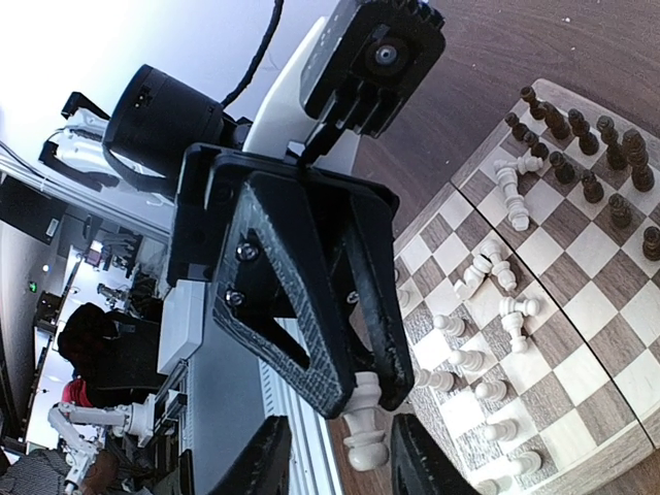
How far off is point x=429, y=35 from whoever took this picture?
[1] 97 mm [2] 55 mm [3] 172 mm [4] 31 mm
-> 1
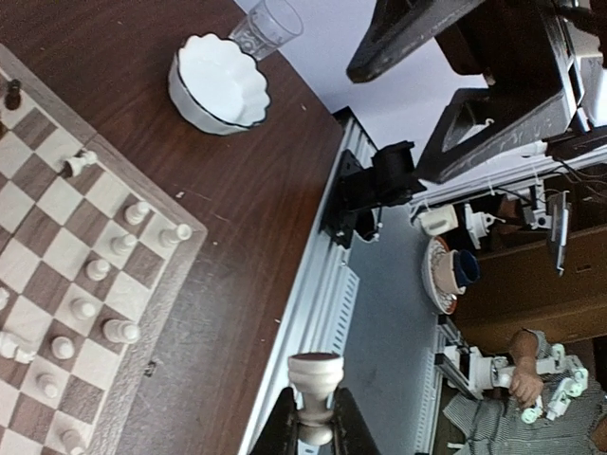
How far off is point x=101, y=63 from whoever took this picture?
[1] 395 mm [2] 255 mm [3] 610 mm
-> 2
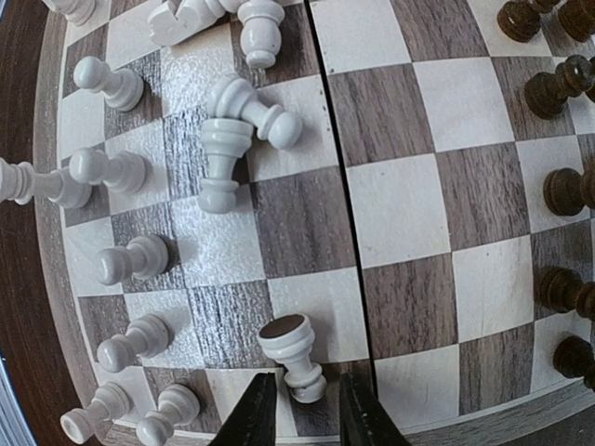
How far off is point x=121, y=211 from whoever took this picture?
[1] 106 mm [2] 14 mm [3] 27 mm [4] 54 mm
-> 1
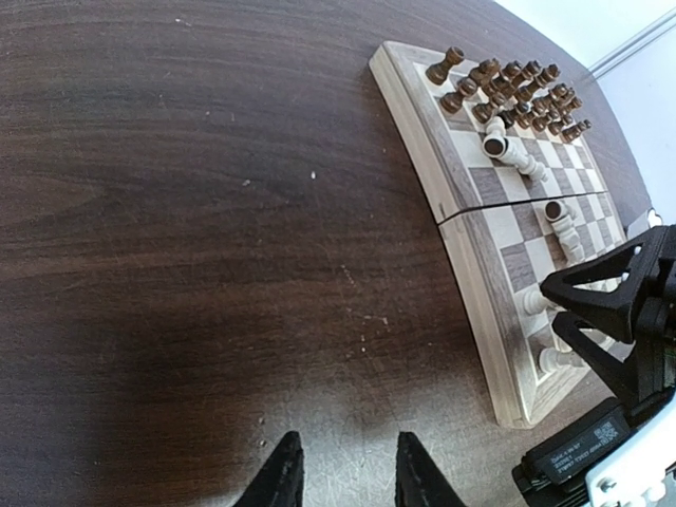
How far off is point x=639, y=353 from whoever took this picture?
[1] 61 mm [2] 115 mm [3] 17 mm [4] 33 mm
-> 2
